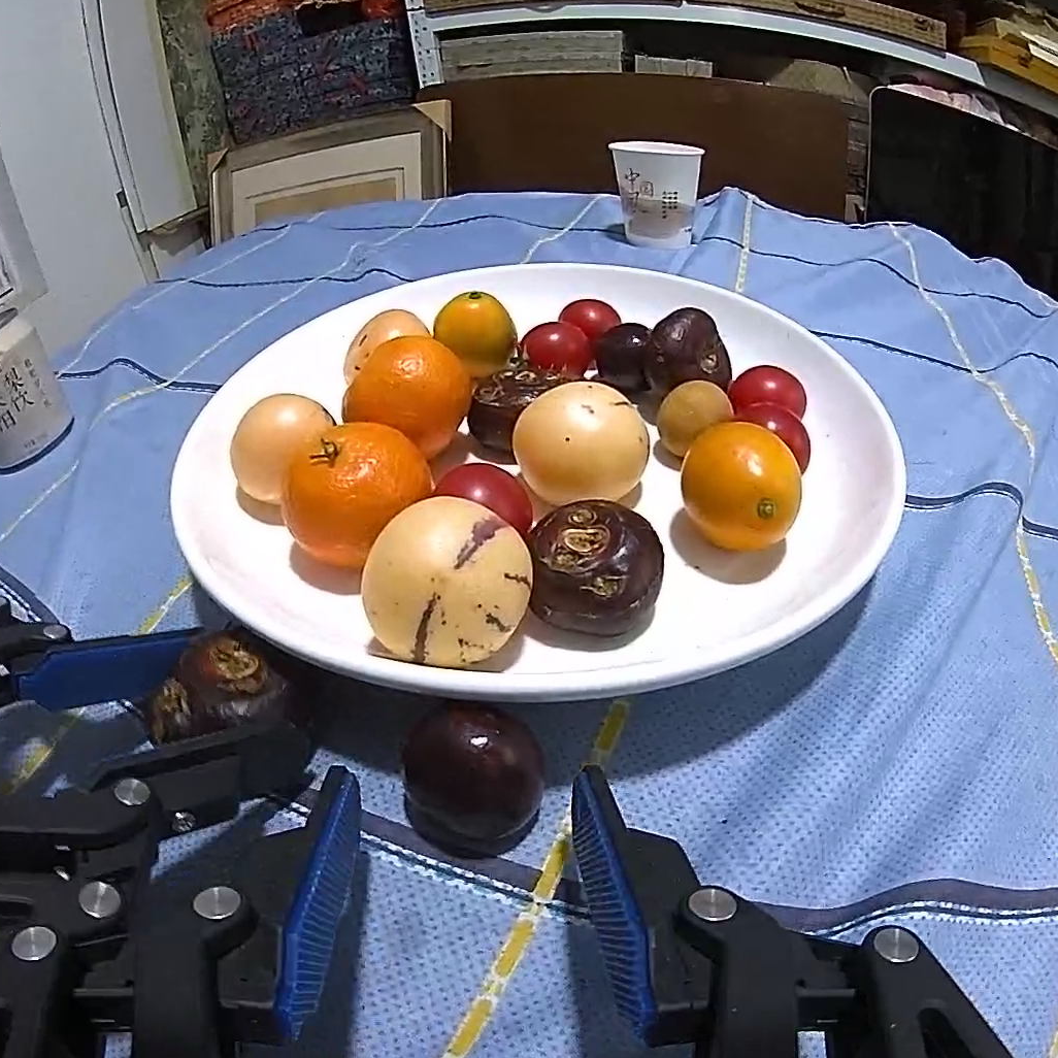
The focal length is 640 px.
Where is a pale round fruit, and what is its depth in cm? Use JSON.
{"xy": [450, 569], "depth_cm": 13.6}
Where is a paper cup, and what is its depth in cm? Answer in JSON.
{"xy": [656, 174], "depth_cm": 36.5}
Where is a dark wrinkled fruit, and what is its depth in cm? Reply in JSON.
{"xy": [598, 556], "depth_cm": 15.6}
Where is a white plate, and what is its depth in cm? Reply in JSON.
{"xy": [724, 612], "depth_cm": 16.5}
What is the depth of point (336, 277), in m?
0.43
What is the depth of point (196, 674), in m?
0.15
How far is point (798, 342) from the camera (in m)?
0.22
